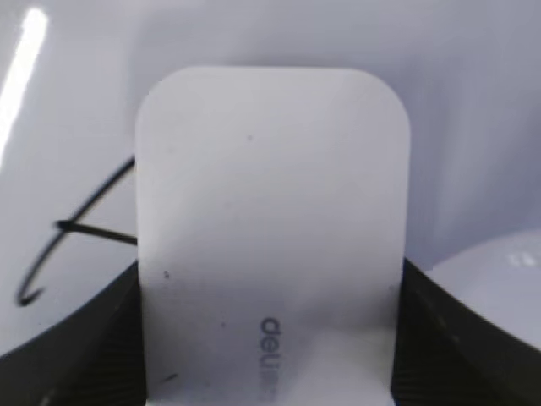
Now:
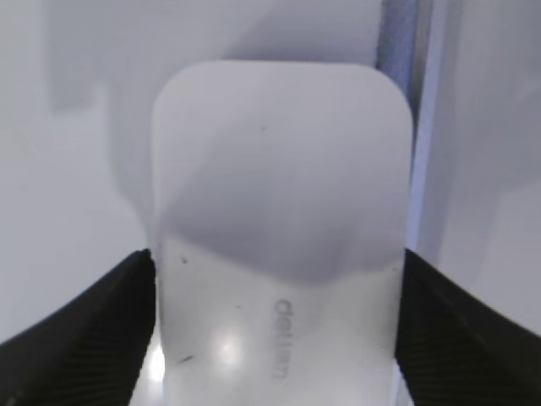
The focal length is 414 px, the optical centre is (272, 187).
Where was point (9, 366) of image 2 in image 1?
on the gripper
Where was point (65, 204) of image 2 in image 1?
out of view
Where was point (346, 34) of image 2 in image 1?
out of view
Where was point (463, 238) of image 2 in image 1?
out of view
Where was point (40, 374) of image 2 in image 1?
on the gripper
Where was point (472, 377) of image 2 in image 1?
on the gripper
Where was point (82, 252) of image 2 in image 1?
out of view
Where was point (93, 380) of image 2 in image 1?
on the gripper
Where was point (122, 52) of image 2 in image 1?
out of view
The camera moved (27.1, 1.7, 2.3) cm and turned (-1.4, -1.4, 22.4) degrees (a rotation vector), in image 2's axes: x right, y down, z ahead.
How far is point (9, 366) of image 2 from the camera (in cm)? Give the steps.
In image 1: it moves with the camera, so can't triangulate
Depth by eye ≈ 6.6 cm
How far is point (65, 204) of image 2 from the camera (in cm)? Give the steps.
In image 1: out of view, so can't triangulate
Depth by eye ≈ 13.0 cm
